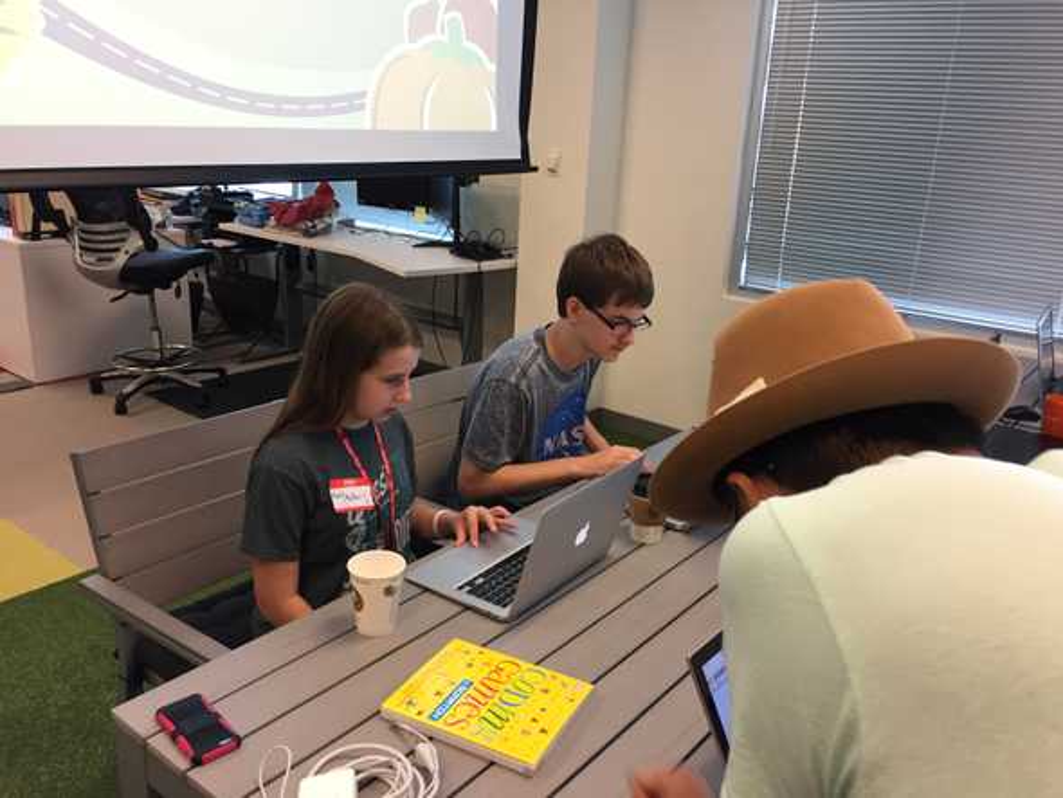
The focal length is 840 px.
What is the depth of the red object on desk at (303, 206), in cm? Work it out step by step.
Opposite edges: (269, 220), (335, 194)
Real span ≈ 39.6 cm
Span in the image = √((335 − 269)² + (220 − 194)²) = 71 px
Distance = focal length × real span / span in the image = 840 × 39.6 / 71 = 468.5 cm
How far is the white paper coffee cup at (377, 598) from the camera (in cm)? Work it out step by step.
Opposite edges: (375, 549), (375, 636)
Real span ≈ 12.0 cm
Span in the image = 636 − 549 = 87 px
Distance = focal length × real span / span in the image = 840 × 12.0 / 87 = 115.9 cm
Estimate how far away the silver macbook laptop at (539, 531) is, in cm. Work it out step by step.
Opposite edges: (408, 579), (642, 466)
Real span ≈ 40.7 cm
Span in the image = √((642 − 408)² + (579 − 466)²) = 260 px
Distance = focal length × real span / span in the image = 840 × 40.7 / 260 = 131.5 cm
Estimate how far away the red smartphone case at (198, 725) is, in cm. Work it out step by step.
Opposite edges: (173, 701), (221, 757)
Real span ≈ 8.3 cm
Span in the image = √((221 − 173)² + (757 − 701)²) = 74 px
Distance = focal length × real span / span in the image = 840 × 8.3 / 74 = 94.2 cm
